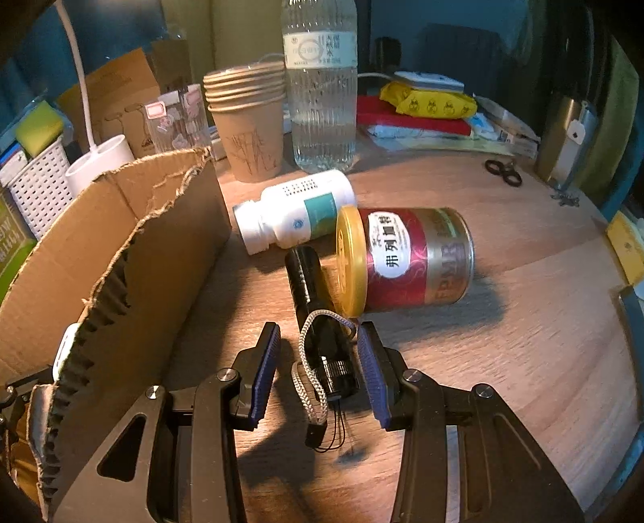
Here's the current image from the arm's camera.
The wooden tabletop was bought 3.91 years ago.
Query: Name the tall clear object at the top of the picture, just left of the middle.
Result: A plastic water bottle
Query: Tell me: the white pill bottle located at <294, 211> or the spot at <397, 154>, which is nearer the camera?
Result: The white pill bottle located at <294, 211>
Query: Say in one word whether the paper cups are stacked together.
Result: Yes
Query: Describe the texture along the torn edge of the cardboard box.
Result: Corrugated ridges
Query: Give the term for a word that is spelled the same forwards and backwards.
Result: A palindrome
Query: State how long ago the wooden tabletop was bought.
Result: The wooden tabletop was bought 3.91 years ago.
